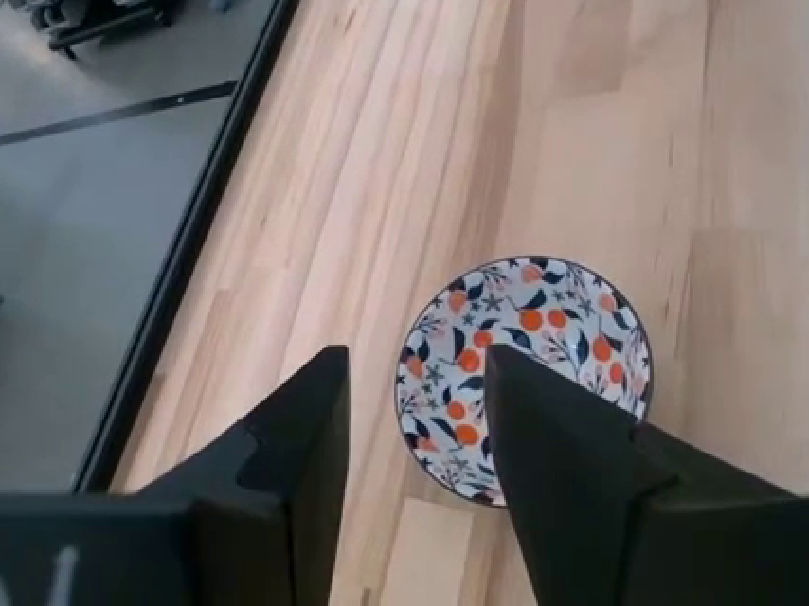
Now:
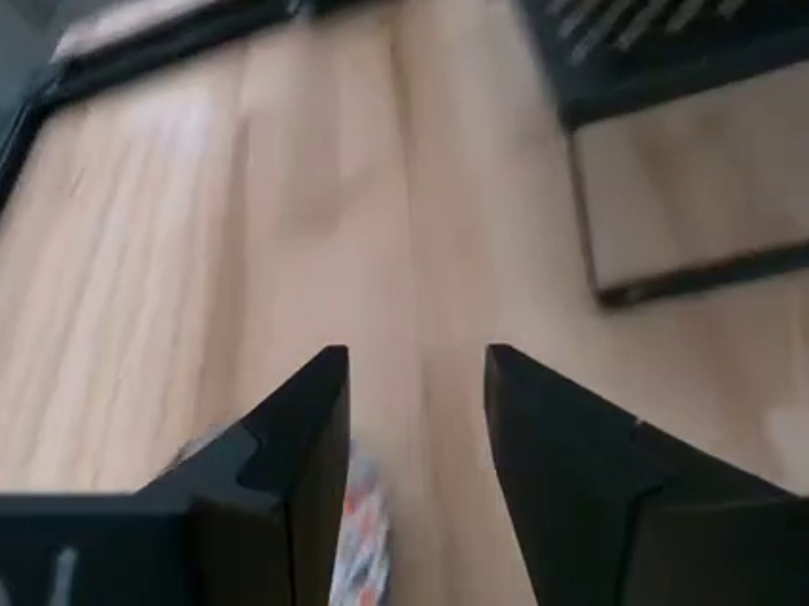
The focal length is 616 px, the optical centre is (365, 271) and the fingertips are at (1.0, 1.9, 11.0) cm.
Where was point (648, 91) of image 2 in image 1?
out of view
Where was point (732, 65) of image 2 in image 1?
out of view
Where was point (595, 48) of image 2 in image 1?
out of view
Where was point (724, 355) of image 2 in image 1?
out of view
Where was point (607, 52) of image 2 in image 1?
out of view
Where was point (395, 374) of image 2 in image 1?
[662, 240]
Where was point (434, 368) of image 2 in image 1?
[707, 245]
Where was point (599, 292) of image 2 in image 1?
out of view
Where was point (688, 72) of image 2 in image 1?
out of view
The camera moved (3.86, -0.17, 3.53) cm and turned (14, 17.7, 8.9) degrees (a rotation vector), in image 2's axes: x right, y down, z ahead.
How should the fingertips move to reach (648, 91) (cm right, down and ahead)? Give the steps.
In image 1: out of view, so can't triangulate
Depth by eye ~ 19.3 cm
Right of the camera = (x - centre x) * depth / focal length = (648 - 365) * 19.3 / 616 = 8.9 cm
Down from the camera = (y - centre y) * depth / focal length = (91 - 271) * 19.3 / 616 = -5.6 cm
Offset = (right, down, depth) - fingertips = (8.9, -5.6, 19.3) - (1.0, 1.9, 11.0) = (7.9, -7.5, 8.3) cm
Would the fingertips close on that exact spot? no
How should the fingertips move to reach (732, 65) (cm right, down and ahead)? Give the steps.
In image 1: out of view, so can't triangulate
Depth by eye ~ 18.6 cm
Right of the camera = (x - centre x) * depth / focal length = (732 - 365) * 18.6 / 616 = 11.1 cm
Down from the camera = (y - centre y) * depth / focal length = (65 - 271) * 18.6 / 616 = -6.2 cm
Offset = (right, down, depth) - fingertips = (11.1, -6.2, 18.6) - (1.0, 1.9, 11.0) = (10.1, -8.1, 7.6) cm
Would the fingertips close on that exact spot? no
